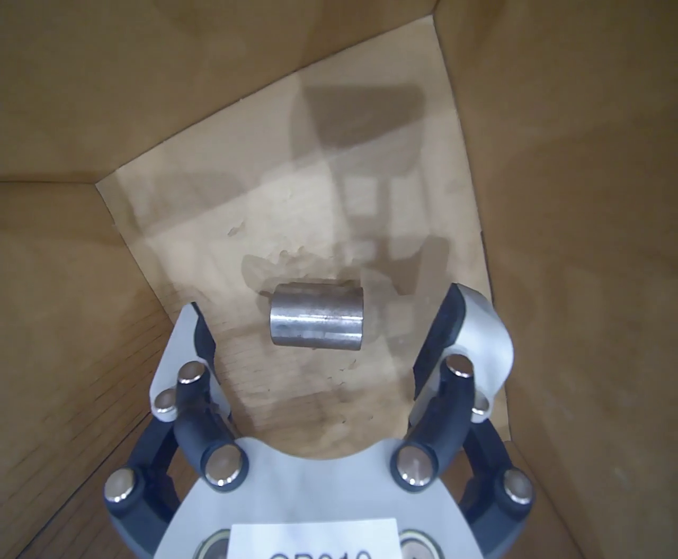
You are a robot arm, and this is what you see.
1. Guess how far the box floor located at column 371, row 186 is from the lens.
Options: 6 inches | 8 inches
6 inches
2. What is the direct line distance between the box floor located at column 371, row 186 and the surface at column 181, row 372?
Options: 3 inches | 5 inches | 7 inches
5 inches
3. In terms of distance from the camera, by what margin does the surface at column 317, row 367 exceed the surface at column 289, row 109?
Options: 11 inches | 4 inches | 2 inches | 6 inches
2 inches
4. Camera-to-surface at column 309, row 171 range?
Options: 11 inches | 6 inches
6 inches
